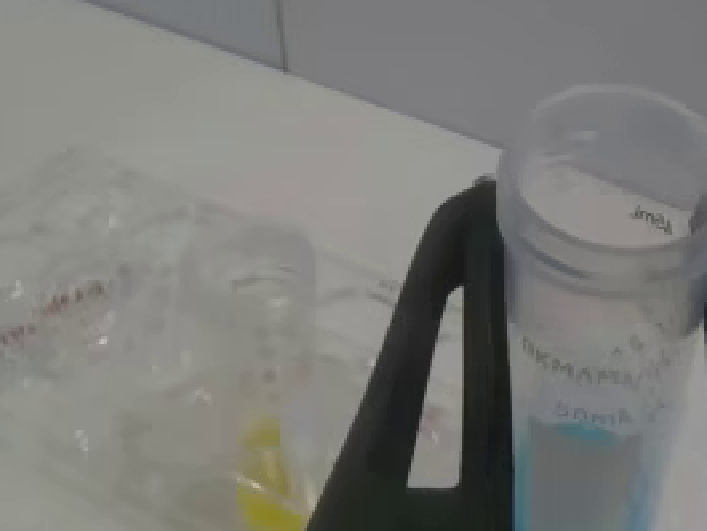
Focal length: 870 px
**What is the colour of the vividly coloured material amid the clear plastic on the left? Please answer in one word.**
Yellow

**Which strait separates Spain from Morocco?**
The Strait of Gibraltar

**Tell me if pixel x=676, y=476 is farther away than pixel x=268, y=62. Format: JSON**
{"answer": false}

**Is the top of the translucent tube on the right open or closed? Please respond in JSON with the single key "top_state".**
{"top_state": "open"}

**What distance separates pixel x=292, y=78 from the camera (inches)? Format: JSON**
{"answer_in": 20.4}

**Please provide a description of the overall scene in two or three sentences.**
A translucent plastic tube with printed markings stands on the right beside a black, angular gripper finger, and something blue is visible in its lower part. On the left, crumpled clear plastic packaging lies on a white surface, with a second clear, tube-like object and something yellow among it. A plain grey surface is visible in the background.

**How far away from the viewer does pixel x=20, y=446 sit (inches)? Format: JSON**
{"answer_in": 13.0}

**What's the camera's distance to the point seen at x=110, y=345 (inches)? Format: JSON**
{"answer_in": 13.4}

